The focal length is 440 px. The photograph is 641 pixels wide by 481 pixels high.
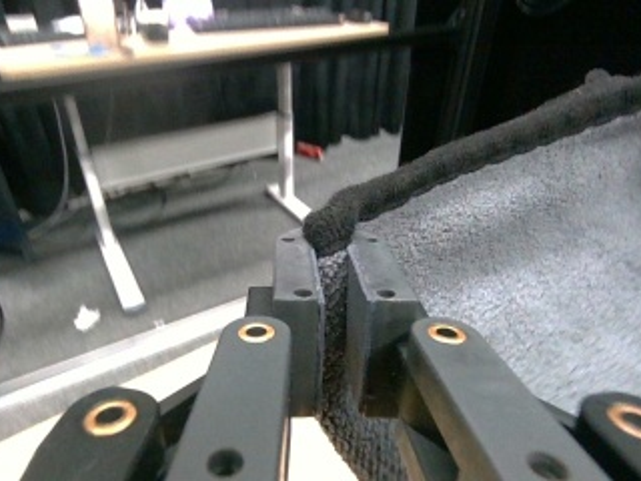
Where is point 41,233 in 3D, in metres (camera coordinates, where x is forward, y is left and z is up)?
(1.594, 1.085, 0.027)

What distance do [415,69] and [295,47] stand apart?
17.62 inches

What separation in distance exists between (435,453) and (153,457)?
43mm

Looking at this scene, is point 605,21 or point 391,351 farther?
point 605,21

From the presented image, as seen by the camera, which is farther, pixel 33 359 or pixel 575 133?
pixel 33 359

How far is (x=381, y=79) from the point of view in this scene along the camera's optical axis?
234.7 centimetres

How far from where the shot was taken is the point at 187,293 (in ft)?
4.47

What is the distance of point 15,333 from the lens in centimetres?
118.5

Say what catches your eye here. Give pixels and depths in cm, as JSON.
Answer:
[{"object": "desk", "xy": [189, 47], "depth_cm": 98.4}]

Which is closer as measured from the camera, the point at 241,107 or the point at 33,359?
the point at 33,359

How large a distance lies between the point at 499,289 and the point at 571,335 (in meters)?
0.03

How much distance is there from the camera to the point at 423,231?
0.410 ft

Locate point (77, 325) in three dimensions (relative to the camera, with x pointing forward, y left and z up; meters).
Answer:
(1.218, 0.716, -0.251)

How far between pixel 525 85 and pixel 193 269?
3.869 feet

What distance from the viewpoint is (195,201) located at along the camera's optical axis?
1.83 m

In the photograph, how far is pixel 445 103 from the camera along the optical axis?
1.38 m

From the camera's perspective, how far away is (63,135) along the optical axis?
5.093 feet

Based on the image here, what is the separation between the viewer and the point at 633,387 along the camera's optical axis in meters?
0.13
